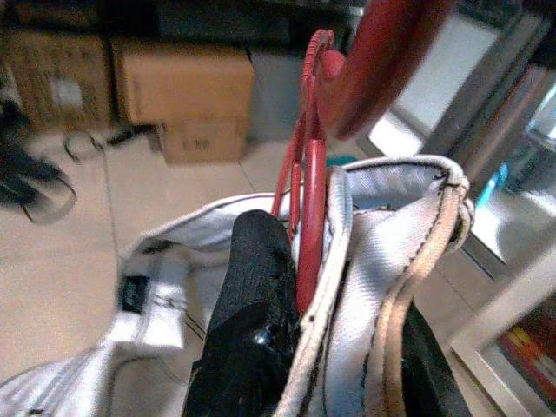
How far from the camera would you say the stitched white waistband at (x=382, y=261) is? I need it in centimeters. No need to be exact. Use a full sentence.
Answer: The z-distance from the camera to the stitched white waistband at (x=382, y=261) is 6cm.
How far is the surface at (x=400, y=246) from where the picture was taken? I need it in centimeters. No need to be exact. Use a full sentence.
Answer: The surface at (x=400, y=246) has a depth from the camera of 6cm.
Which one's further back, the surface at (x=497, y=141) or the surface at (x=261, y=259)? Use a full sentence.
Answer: From the camera's viewpoint, the farther of the surface at (x=497, y=141) and the surface at (x=261, y=259) is the surface at (x=497, y=141).
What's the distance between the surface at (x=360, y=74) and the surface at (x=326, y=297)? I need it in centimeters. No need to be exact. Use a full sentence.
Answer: The surface at (x=326, y=297) lies at a distance from the surface at (x=360, y=74) of about 4cm.
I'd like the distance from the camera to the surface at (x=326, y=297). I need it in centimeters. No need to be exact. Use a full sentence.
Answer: In this image, the depth of the surface at (x=326, y=297) is roughly 6cm.
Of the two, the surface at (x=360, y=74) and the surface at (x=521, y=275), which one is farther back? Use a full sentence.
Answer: Of the surface at (x=360, y=74) and the surface at (x=521, y=275), the more remote from the camera is the surface at (x=521, y=275).
